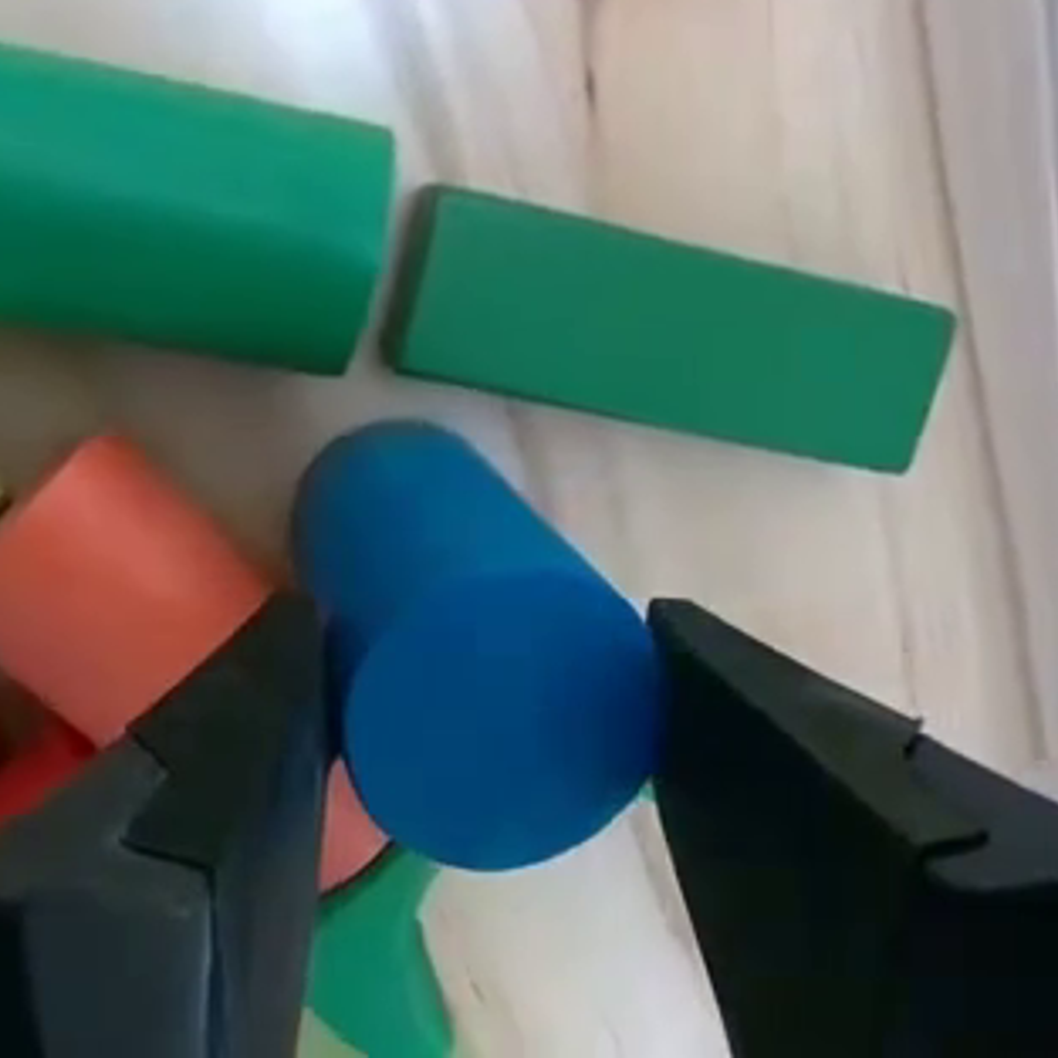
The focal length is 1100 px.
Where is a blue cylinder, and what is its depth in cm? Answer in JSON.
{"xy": [491, 647], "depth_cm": 9.4}
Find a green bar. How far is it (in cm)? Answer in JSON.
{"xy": [576, 312], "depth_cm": 13.8}
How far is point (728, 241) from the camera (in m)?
0.155
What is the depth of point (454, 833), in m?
0.098
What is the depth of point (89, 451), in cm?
12.3
